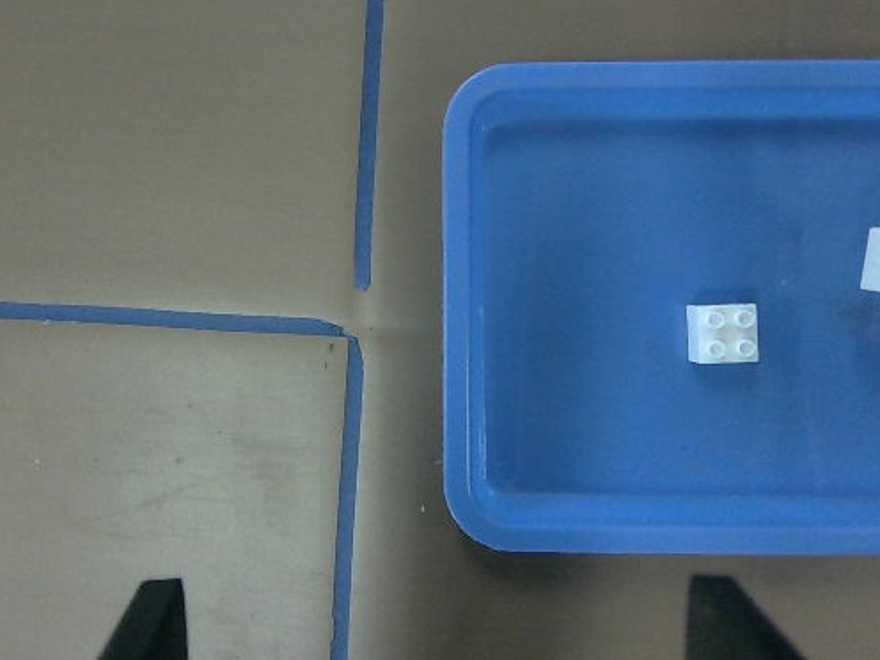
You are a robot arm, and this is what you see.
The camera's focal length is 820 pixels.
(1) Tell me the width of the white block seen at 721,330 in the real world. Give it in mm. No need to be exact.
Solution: 36
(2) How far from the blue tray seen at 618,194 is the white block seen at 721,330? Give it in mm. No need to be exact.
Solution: 95
